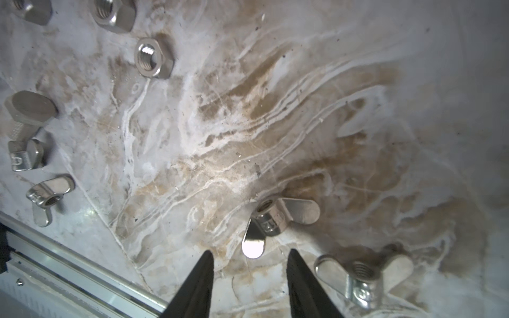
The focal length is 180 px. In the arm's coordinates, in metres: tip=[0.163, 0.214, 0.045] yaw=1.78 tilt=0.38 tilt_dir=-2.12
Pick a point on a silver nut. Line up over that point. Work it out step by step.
Silver nut: at (114, 13)
Where the gripper would land: (261, 234)
Offset right in the image ≈ -0.091 m
Offset up in the image ≈ 0.126 m
Image right, in the arm's axes = (cos(yaw), sin(yaw)) = (cos(1.78), sin(1.78)) = (-0.208, 0.978)
Image up, in the arm's axes = (-sin(yaw), cos(yaw)) = (-0.978, -0.208)
Move = offset right * image right + offset up * image up = -0.091 * (-0.208, 0.978) + 0.126 * (-0.978, -0.208) = (-0.104, -0.115) m
Target = tip + move = (0.163, 0.214) + (-0.104, -0.115) = (0.059, 0.099) m
Distance to move = sqrt((-0.104)^2 + (-0.115)^2) = 0.155 m
Lined up before the move (within 0.02 m)? 0.155 >= 0.02, so no
